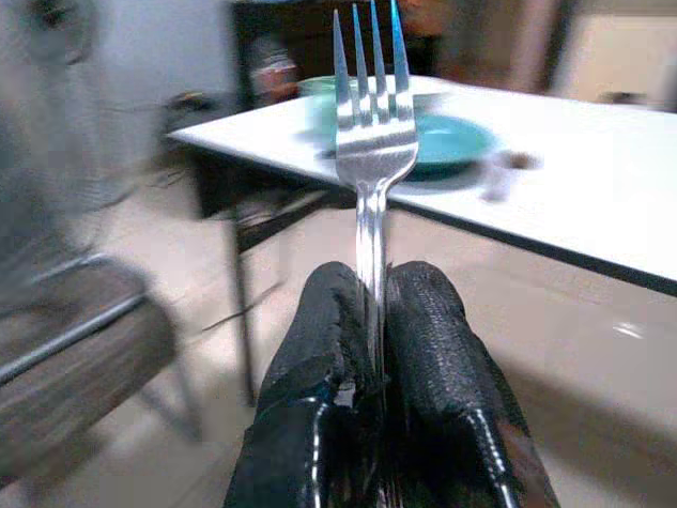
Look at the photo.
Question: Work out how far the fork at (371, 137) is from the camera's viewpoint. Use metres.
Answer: about 0.122 metres

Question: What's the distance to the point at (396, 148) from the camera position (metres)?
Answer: about 0.121 metres

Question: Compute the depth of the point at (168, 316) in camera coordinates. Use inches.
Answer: about 31.3 inches

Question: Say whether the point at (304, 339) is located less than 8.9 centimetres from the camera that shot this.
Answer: yes

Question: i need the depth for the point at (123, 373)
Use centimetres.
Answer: about 72.0 centimetres

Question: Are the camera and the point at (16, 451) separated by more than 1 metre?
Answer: no

